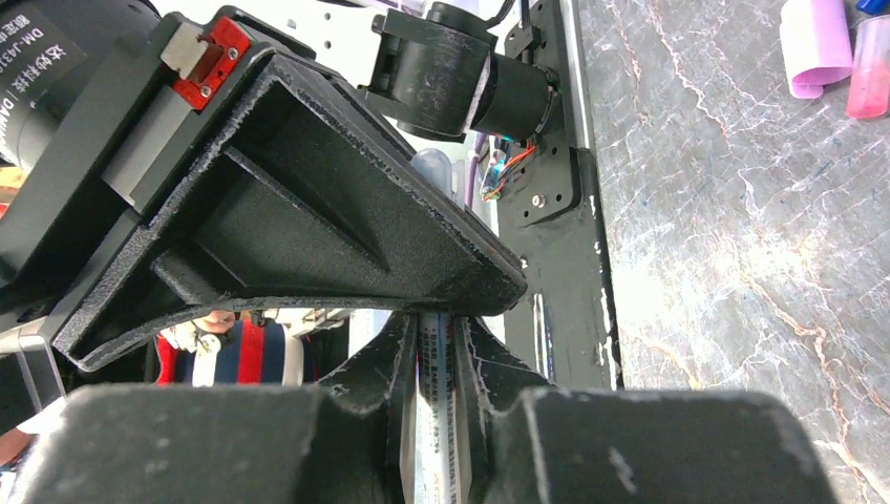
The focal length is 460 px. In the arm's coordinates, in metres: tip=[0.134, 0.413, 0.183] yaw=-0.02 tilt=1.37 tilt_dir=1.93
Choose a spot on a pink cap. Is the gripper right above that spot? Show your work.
Pink cap: at (813, 34)
Spot straight below the gripper: (437, 304)
Offset right in the picture ~ 0.066 m
Offset up in the picture ~ 0.123 m
Picture right, in the arm's axes = (cos(yaw), sin(yaw)) = (cos(-0.02), sin(-0.02)) = (1.000, -0.020)
Picture up, in the arm's axes = (-sin(yaw), cos(yaw)) = (0.020, 1.000)
Move = offset right * picture right + offset up * picture up = 0.066 * (1.000, -0.020) + 0.123 * (0.020, 1.000) = (0.068, 0.122) m
Target = tip + move = (0.134, 0.413) + (0.068, 0.122) = (0.202, 0.535) m
Length of the move = sqrt(0.068**2 + 0.122**2) = 0.140 m
Lined up (within 0.02 m)? 0.140 >= 0.02, so no
